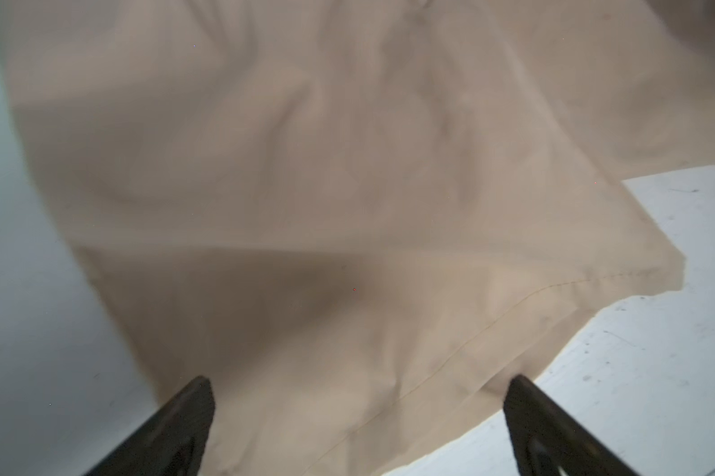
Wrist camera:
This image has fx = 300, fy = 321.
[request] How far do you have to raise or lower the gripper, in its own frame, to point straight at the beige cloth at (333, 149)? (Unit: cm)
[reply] up: 3.6 cm
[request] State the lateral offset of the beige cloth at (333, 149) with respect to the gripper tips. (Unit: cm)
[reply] left: 1.3 cm
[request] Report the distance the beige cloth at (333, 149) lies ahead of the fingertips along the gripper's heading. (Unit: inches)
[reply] 5.4 in
